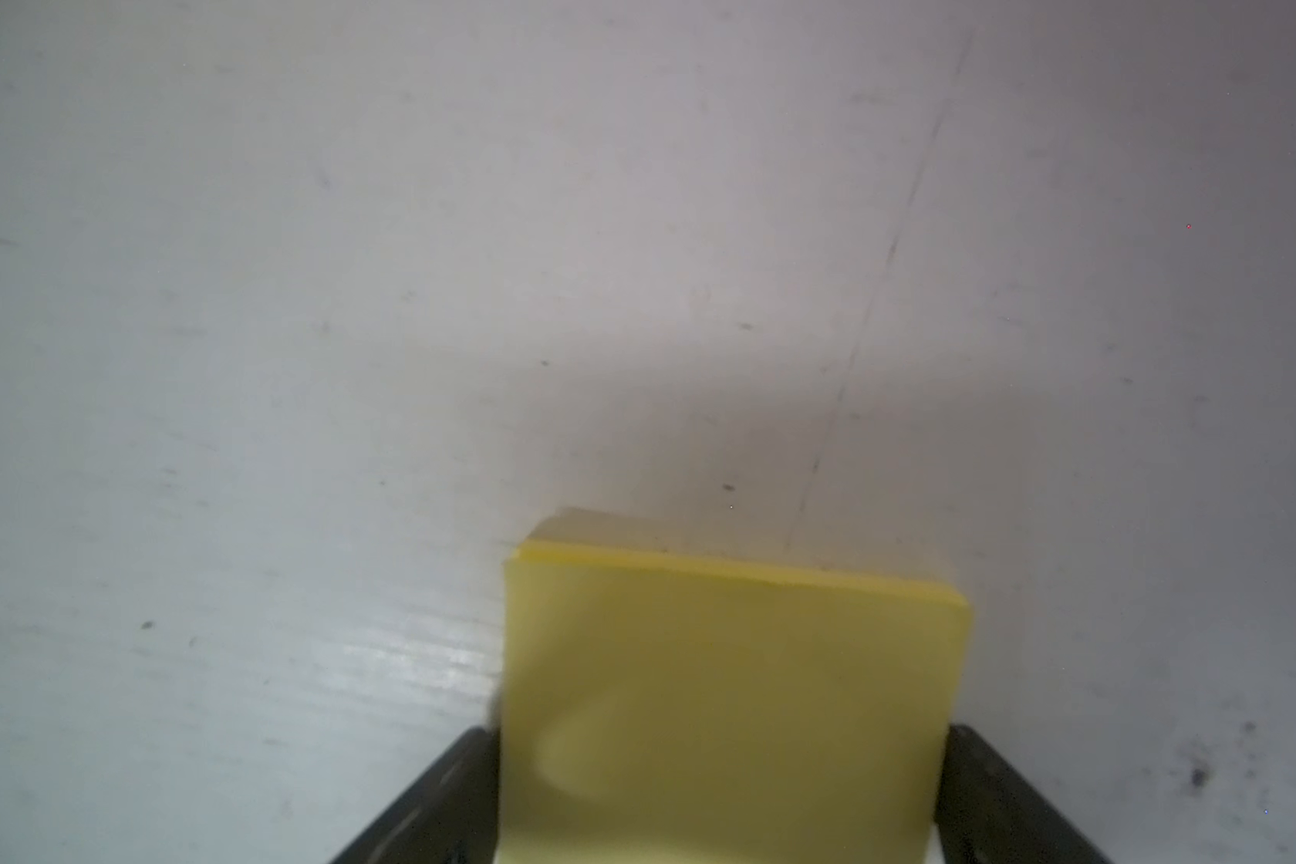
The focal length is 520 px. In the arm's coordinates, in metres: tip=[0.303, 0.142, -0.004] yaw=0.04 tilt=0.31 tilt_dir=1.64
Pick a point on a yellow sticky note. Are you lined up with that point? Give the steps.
Yellow sticky note: at (724, 702)
Spot straight below the gripper: (707, 756)
Gap right in the image ≈ 0.003 m
Gap up in the image ≈ 0.020 m
Image right, in the arm's axes = (cos(yaw), sin(yaw)) = (cos(0.04), sin(0.04)) = (0.999, 0.040)
Image up, in the arm's axes = (-sin(yaw), cos(yaw)) = (-0.040, 0.999)
Move = gap right × image right + gap up × image up = 0.003 × (0.999, 0.040) + 0.020 × (-0.040, 0.999) = (0.002, 0.020) m
Goal = tip + move = (0.303, 0.142) + (0.002, 0.020) = (0.305, 0.162) m
Distance to move = √(0.002² + 0.020²) = 0.02010 m
Lined up (within 0.02 m)? 0.02010 ≥ 0.02, so no
